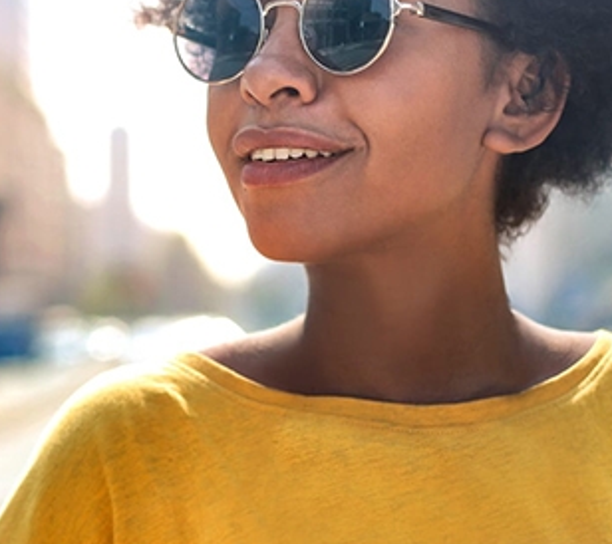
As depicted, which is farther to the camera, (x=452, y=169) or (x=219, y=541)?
(x=452, y=169)

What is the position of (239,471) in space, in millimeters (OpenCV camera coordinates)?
(-65, 196, 1612)

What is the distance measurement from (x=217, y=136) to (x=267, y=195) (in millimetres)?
143

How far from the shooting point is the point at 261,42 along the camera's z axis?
1844 millimetres

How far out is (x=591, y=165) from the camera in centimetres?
231

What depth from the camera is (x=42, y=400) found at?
29.1 meters

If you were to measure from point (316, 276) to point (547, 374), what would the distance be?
11.3 inches

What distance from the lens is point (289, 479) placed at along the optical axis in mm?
1609

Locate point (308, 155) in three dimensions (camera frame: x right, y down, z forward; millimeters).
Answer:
(3, -127, 1793)

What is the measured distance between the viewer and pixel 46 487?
158 cm

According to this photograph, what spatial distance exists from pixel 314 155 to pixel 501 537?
1.53ft

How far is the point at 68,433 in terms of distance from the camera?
1.61m

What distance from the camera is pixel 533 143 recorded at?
2011 mm

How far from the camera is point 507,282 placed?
2030mm

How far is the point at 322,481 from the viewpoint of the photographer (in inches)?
63.6

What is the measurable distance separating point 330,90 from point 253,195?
5.7 inches

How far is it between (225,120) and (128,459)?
1.53ft

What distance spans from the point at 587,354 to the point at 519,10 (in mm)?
420

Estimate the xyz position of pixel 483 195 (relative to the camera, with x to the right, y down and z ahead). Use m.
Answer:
(0.22, -0.10, 2.02)

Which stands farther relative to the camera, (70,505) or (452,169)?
(452,169)
